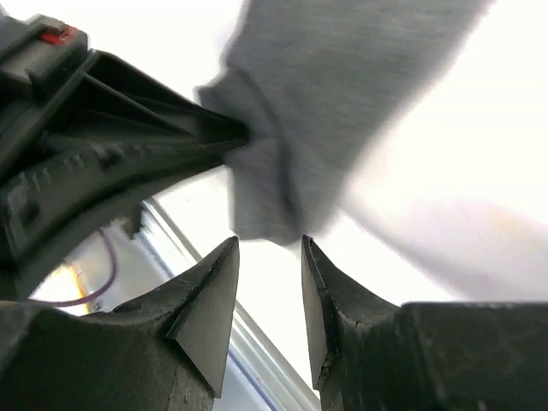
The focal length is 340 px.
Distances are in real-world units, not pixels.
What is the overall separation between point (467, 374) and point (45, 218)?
0.118 metres

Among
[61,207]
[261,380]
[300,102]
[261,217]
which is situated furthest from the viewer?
[261,380]

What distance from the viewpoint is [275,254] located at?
0.740 ft

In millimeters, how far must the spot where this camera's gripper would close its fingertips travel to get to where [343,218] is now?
45

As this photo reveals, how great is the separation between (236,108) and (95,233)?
0.096 m

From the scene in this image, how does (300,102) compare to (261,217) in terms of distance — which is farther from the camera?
(261,217)

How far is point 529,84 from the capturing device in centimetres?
10.1

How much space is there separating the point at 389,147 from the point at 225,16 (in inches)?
4.32

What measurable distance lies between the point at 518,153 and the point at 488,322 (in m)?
0.100

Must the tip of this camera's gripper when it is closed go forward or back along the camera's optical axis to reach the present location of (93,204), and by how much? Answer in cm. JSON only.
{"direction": "back", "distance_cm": 2.1}

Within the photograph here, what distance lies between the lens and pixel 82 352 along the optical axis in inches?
1.67

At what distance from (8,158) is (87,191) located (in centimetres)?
2.6

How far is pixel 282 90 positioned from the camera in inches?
6.56

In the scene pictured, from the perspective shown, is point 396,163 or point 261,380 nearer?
point 396,163

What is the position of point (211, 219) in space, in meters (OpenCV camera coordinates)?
(-0.055, 0.012, 0.266)

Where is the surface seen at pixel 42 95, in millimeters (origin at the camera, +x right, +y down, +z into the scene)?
(-84, -38, 117)

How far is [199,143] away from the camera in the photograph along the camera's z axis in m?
0.157

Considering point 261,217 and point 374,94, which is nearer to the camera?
point 374,94

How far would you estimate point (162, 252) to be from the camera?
1.187ft

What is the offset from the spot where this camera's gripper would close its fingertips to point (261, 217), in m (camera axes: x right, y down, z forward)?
(-0.006, -0.011, 0.041)

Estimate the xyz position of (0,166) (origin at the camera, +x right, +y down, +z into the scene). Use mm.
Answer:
(-79, -11, 94)

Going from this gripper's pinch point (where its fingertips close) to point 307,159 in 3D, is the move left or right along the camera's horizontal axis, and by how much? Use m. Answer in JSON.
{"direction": "right", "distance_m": 0.019}

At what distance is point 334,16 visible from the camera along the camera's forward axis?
0.441ft

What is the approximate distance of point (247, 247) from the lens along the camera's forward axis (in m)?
0.247

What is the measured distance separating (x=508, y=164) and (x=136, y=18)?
24.1 cm

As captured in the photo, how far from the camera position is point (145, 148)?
0.133m

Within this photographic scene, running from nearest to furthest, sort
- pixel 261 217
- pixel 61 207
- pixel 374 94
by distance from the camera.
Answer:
1. pixel 61 207
2. pixel 374 94
3. pixel 261 217
